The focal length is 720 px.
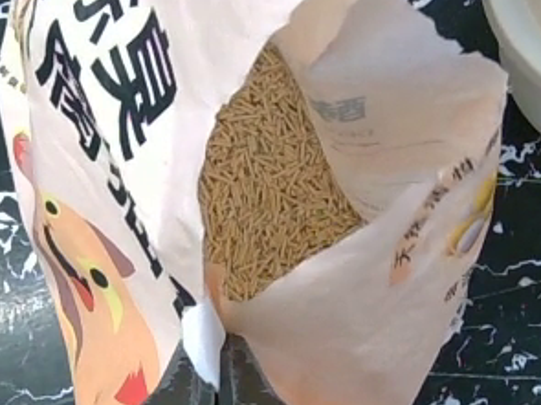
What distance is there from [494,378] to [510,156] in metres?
0.103

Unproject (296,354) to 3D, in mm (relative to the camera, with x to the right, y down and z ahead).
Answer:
(5, 31, 145)

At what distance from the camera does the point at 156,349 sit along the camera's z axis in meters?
0.165

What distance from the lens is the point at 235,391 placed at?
0.353 ft

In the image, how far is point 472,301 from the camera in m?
0.318

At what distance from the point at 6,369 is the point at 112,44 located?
224 mm

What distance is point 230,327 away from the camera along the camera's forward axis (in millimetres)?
134

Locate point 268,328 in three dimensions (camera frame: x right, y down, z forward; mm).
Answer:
(0, 24, 137)

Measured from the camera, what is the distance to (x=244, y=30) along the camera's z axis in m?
0.098

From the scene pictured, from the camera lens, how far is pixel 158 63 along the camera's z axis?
128 millimetres

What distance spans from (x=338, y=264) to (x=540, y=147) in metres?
0.235

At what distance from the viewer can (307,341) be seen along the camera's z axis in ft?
0.474

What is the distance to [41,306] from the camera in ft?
1.062

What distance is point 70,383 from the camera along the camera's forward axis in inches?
12.23

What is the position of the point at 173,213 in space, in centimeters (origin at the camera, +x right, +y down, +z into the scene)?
(-1.7, 0.2, 12.4)
